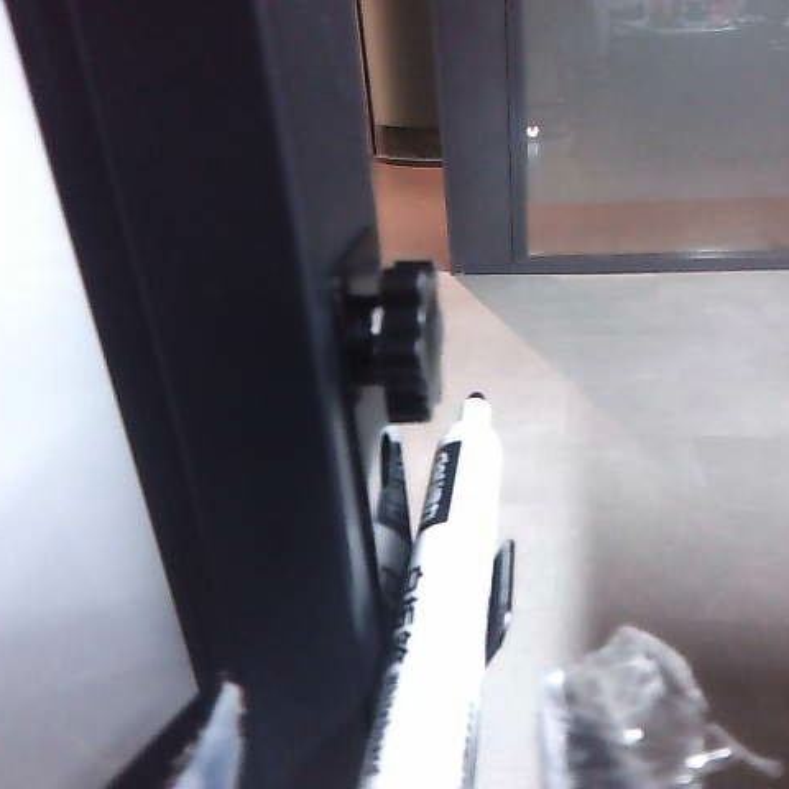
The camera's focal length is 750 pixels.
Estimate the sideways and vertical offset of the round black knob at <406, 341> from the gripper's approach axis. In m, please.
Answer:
Right 0.001 metres / up 0.036 metres.
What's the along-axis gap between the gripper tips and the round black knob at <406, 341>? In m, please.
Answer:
Around 0.025 metres.
